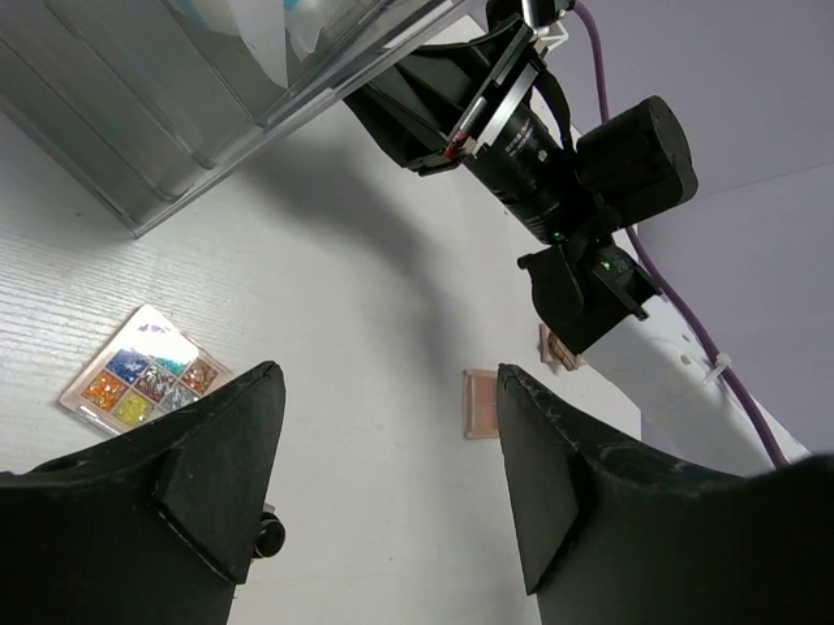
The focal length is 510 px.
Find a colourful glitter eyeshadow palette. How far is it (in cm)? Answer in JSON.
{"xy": [151, 371], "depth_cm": 30.6}
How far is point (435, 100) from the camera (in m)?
0.307
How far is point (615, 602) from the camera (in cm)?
6.8
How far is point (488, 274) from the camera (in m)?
0.565
